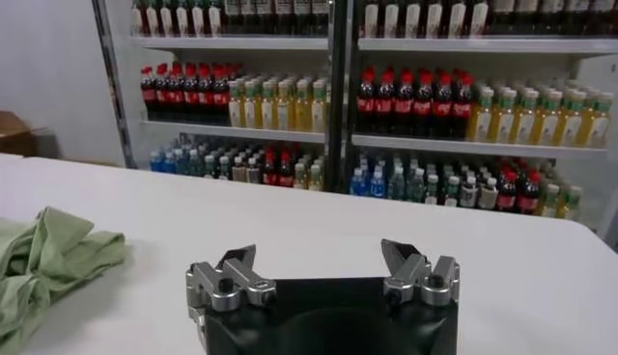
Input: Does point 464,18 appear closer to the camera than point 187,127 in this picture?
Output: Yes
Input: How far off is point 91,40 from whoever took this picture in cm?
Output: It's 204.2 centimeters away.
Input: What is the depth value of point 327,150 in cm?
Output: Roughly 122.1 centimeters.
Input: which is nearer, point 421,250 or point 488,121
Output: That would be point 421,250.
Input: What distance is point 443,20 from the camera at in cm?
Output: About 111.9 centimeters from the camera.
